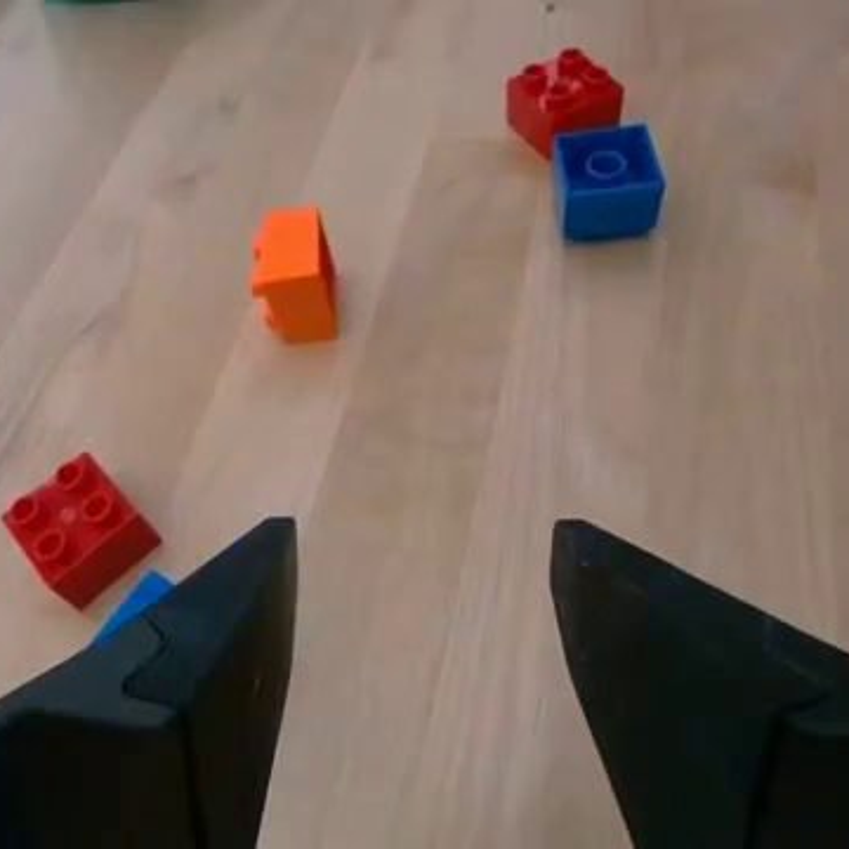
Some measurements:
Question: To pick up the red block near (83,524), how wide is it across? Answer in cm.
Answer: 3.1 cm

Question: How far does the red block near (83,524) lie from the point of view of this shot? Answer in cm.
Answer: 21.8 cm

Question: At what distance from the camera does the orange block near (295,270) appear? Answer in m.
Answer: 0.242 m

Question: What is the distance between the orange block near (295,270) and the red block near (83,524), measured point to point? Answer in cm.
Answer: 10.0 cm

